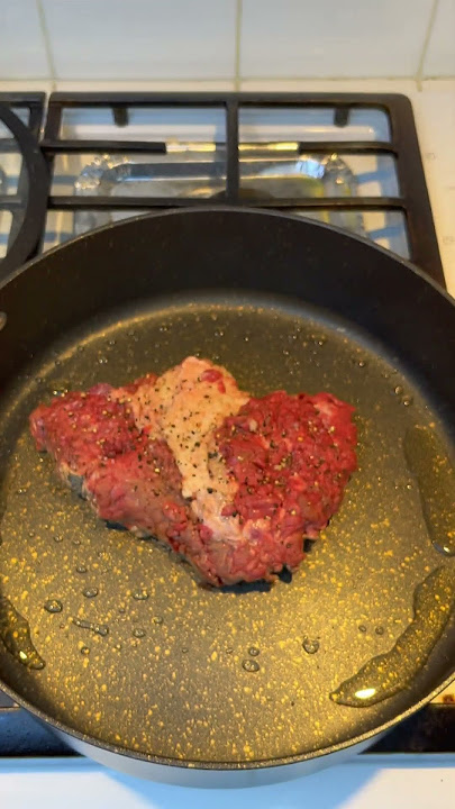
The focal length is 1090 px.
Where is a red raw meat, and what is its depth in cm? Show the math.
Pixel: (206, 465)
Endpoints: (30, 427), (343, 492)
Span in pixels = sqrt((343 - 30)^2 + (492 - 427)^2) = 320 px
True span ≈ 16.5 cm
Depth = focal length * true span / span in pixels = 1090 * 16.5 / 320 = 56.2 cm
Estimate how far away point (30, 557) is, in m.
0.554
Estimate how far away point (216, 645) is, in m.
0.532
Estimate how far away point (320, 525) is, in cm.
55.4
